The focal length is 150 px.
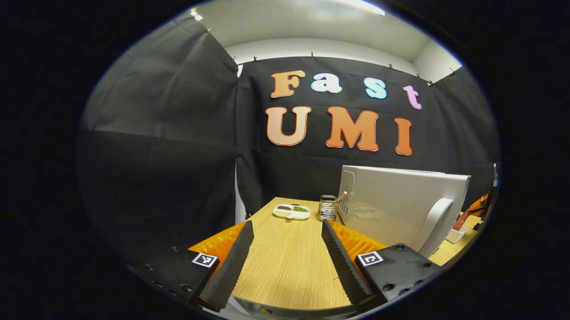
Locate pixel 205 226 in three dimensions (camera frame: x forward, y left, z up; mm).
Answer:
(642, 450, -416)

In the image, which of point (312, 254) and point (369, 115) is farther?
point (369, 115)

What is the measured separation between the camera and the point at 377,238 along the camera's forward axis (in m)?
0.259

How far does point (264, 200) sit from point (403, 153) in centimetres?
113.9

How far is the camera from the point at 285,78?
3.126ft

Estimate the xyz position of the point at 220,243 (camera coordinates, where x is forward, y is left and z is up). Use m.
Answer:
(0.091, 0.052, -0.076)

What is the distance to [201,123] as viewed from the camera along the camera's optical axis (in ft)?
2.044

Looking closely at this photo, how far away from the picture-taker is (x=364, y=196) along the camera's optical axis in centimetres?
37.5

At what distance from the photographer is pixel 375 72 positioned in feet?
2.556

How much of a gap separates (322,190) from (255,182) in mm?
490

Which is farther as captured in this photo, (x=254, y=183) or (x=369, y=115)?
(x=254, y=183)

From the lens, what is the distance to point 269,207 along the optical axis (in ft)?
2.134

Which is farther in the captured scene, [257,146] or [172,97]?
[257,146]

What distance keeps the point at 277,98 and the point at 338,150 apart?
61.4cm

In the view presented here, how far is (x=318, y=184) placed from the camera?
0.913 m

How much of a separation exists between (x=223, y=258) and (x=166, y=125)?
606 millimetres

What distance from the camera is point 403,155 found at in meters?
0.760
